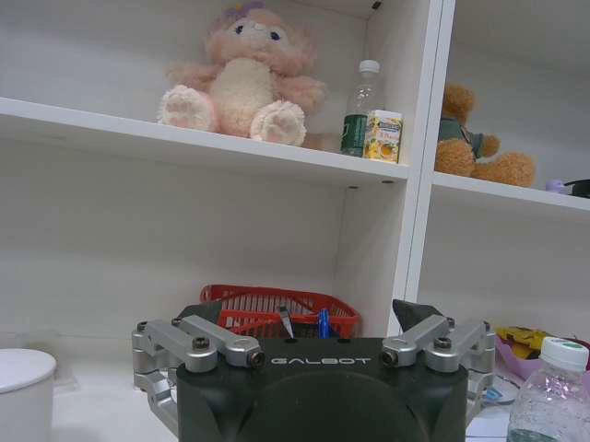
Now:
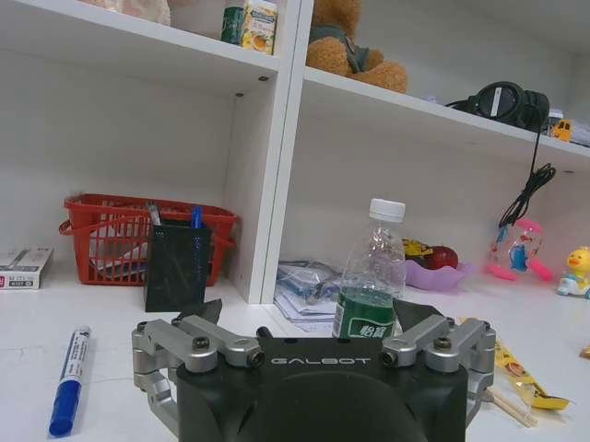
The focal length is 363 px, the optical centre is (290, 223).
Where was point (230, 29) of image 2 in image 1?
[352, 135]
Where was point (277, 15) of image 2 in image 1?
[402, 123]
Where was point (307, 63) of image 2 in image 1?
[435, 169]
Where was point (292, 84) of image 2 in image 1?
[421, 190]
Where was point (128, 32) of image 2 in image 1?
[273, 157]
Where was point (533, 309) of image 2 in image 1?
out of view
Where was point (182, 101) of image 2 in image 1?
[296, 194]
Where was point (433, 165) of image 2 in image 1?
[553, 243]
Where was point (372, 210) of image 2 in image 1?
[548, 354]
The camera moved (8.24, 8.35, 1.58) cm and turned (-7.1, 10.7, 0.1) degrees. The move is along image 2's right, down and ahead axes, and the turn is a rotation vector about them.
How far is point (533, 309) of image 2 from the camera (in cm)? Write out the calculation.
Match in image 1: out of view, so can't triangulate
Estimated depth ≈ 71.4 cm
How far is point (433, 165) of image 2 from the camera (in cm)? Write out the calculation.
Match in image 1: (553, 243)
Lens distortion: small
With the camera's turn undone = (553, 243) rotated by (7.1, -10.7, -0.1) degrees = (461, 198)
Parallax in y = 198 - 165 = 33 px
Pixels from centre = 198 - 223 = -25 px
Depth = (focal length × move down - pixels from centre × move ahead) / parallax = (363 × 8.35 - (-25) × 1.58) / 33 = (3031.05 - (-39.5)) / 33 = 3070.55 / 33 = 93.0 cm
